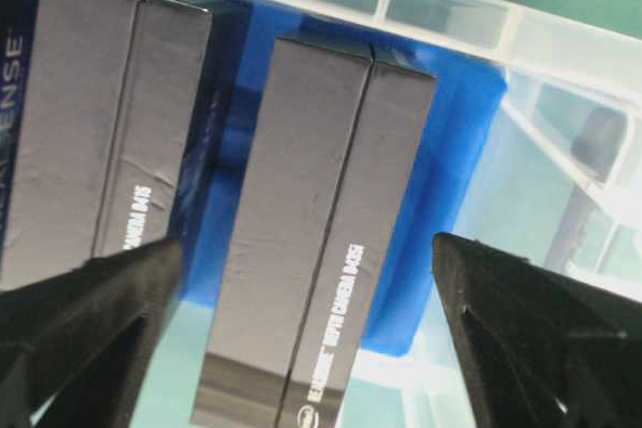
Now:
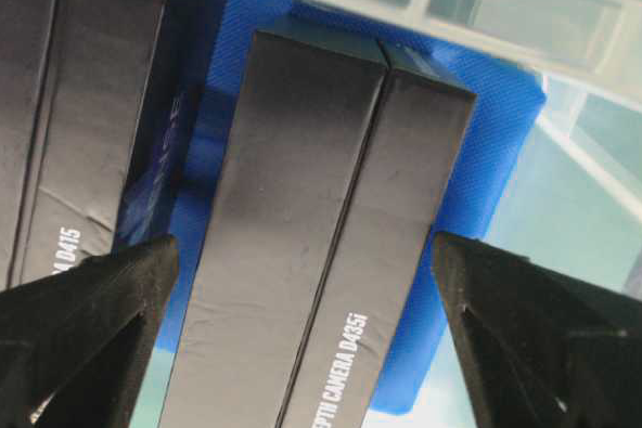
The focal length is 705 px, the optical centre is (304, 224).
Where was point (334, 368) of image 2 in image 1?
[340, 288]
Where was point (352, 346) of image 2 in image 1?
[353, 270]
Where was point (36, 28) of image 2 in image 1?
[119, 40]
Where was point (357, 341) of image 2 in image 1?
[356, 266]
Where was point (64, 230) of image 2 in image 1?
[138, 187]
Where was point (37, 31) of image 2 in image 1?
[120, 43]
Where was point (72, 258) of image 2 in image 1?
[144, 209]
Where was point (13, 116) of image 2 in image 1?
[102, 104]
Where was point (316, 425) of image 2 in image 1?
[327, 333]
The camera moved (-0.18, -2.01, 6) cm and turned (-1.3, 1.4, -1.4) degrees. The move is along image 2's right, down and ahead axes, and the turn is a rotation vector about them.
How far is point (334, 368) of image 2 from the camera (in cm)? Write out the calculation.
Match in image 1: (340, 288)
Lens distortion: small
With the camera's turn undone = (340, 288) rotated by (1.3, -1.4, 1.4) degrees = (321, 272)
Disparity in y = 272 - 368 = -96 px
Pixels from centre = 272 - 224 = 48 px
Depth = (focal length * move down - pixels from centre * move ahead) / disparity = (705 * (-2.01) - 48 * 6) / (-96) = (-1417.05 - 288) / (-96) = -1705.05 / (-96) = 17.8 cm
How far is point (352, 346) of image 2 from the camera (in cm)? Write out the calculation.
Match in image 1: (353, 270)
Lens distortion: small
With the camera's turn undone = (353, 270) rotated by (1.3, -1.4, 1.4) degrees = (335, 255)
Disparity in y = 255 - 346 = -91 px
Pixels from centre = 255 - 224 = 31 px
Depth = (focal length * move down - pixels from centre * move ahead) / disparity = (705 * (-2.01) - 31 * 6) / (-91) = (-1417.05 - 186) / (-91) = -1603.05 / (-91) = 17.6 cm
